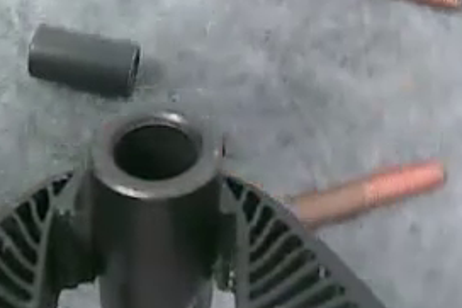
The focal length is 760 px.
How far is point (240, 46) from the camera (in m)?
0.273
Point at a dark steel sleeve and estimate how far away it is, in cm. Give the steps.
Pixel: (85, 62)
Opposite edges: (29, 51), (137, 72)
Size in pixels = sqrt((137 - 29)**2 + (72 - 51)**2) = 110 px
Physical size ~ 3.6 cm
Depth = focal length * physical size / size in pixels = 760 * 3.6 / 110 = 24.9 cm
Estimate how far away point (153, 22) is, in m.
0.276
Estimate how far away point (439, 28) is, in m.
0.284
